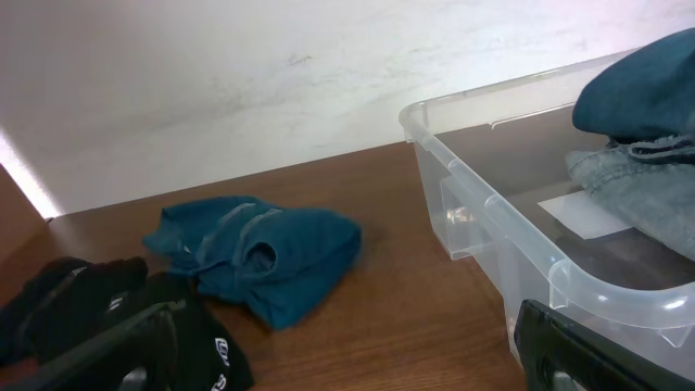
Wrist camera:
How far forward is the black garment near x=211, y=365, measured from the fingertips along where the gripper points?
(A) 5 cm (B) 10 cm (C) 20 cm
(B) 10 cm
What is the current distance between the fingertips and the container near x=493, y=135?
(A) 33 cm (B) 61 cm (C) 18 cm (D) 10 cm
(A) 33 cm
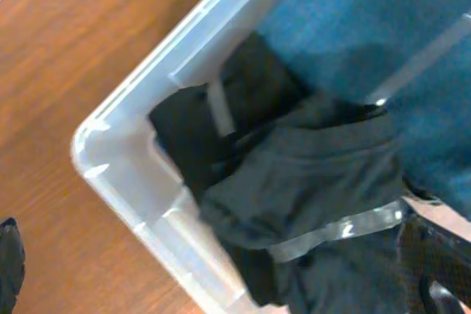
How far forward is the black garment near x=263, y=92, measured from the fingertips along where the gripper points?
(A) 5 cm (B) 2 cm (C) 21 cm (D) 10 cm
(C) 21 cm
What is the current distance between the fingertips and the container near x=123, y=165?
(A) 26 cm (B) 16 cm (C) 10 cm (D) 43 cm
(A) 26 cm
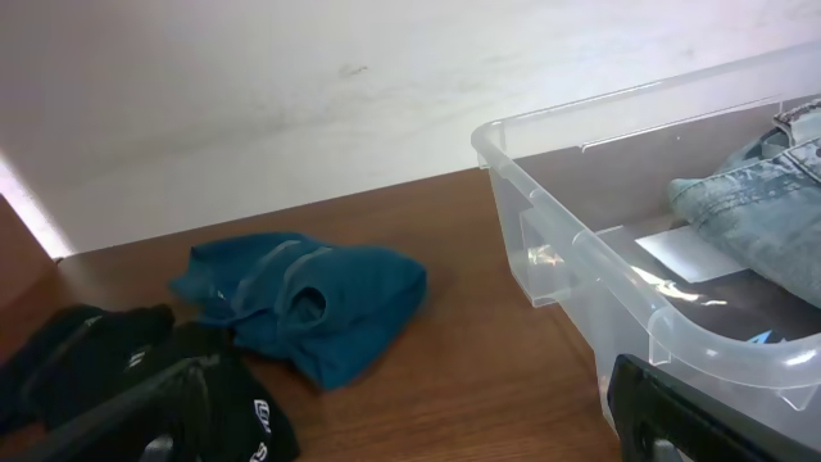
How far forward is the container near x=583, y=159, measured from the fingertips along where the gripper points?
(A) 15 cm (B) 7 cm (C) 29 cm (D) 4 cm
(C) 29 cm
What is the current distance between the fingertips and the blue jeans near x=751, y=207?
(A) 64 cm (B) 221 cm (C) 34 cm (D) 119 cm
(C) 34 cm
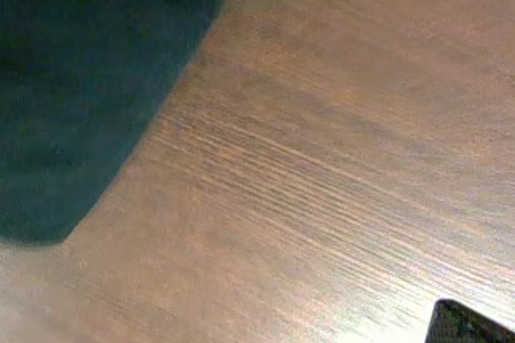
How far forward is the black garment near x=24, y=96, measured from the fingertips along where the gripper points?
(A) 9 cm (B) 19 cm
(A) 9 cm
